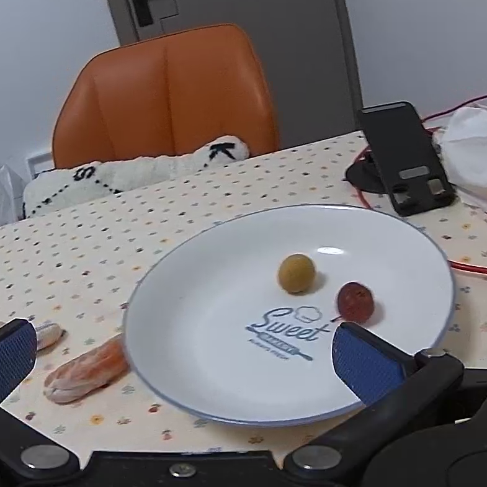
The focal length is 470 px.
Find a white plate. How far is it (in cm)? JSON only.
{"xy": [198, 311], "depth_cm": 32.8}
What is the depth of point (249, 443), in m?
0.23
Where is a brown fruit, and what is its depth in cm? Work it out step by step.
Location: (298, 272)
Edges: (290, 293), (303, 254)
Span in the image = sqrt((303 - 290)^2 + (293 - 254)^2) = 41 px
Physical span ≈ 2.8 cm
Distance = focal length * physical span / span in the image = 470 * 2.8 / 41 = 32.1 cm
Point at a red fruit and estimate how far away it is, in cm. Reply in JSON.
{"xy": [356, 306], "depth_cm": 27.3}
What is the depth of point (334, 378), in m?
0.24
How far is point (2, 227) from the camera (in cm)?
60.8
